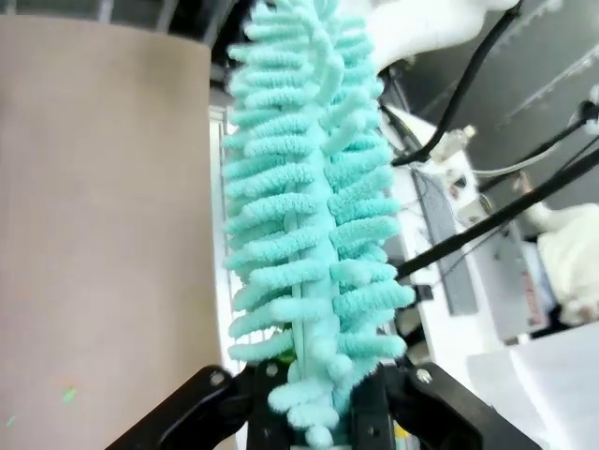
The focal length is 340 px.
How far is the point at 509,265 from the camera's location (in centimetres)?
82.6

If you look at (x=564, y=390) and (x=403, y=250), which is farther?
(x=403, y=250)

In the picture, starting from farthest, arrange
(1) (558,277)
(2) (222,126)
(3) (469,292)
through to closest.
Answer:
1. (1) (558,277)
2. (3) (469,292)
3. (2) (222,126)

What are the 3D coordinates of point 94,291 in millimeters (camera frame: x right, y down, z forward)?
(-277, 83, 398)

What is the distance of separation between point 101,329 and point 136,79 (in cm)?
47.5

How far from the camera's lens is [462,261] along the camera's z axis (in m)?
0.928

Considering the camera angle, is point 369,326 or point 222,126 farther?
point 222,126

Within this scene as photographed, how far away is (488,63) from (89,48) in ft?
8.962

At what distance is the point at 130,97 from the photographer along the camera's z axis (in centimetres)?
55.1

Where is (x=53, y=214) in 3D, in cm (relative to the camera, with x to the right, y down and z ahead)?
(-35.6, -2.3, 40.1)

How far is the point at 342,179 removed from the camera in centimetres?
11.3

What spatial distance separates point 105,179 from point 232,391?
1.596ft

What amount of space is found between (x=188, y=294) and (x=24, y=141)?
37.6cm

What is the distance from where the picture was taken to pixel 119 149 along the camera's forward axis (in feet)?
1.641

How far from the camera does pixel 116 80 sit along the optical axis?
54.7cm

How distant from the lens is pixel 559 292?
3.975 feet

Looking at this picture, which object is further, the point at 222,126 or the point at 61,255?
the point at 222,126

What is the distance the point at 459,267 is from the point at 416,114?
2.416 metres

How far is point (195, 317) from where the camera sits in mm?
460

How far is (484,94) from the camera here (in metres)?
2.274

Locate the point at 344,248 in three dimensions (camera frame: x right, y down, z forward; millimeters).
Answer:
(15, 6, 110)

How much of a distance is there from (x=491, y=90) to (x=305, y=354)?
9.309 feet

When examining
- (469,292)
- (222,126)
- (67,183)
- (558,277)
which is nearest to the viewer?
(67,183)
